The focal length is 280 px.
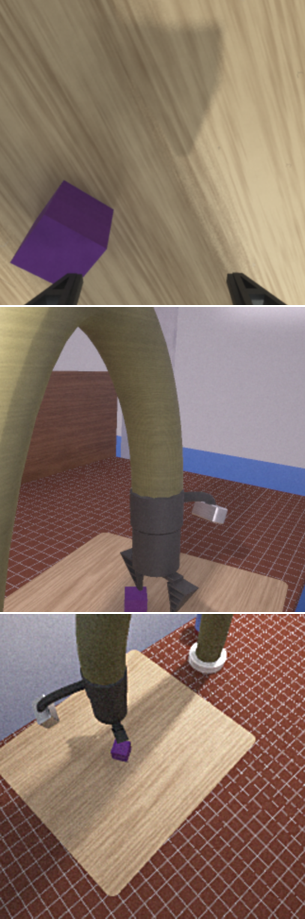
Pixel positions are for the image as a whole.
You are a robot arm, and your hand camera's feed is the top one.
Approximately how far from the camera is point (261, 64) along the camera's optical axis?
5.25 inches

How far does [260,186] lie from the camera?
0.158 metres

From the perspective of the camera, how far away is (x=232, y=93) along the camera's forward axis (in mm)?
138

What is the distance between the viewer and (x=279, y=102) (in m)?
0.141

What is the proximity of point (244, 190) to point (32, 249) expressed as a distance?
0.369 ft

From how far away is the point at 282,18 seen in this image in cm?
12.6

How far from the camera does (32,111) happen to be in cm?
13.9

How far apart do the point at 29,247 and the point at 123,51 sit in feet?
0.325

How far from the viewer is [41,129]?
14.2cm

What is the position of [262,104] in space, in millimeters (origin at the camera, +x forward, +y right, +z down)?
(141, 55, -24)

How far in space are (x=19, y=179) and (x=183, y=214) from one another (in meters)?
0.092

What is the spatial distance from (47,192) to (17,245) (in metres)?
0.042

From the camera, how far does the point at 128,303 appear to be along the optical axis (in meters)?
0.188

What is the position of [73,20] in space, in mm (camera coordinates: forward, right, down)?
(124, -35, -58)
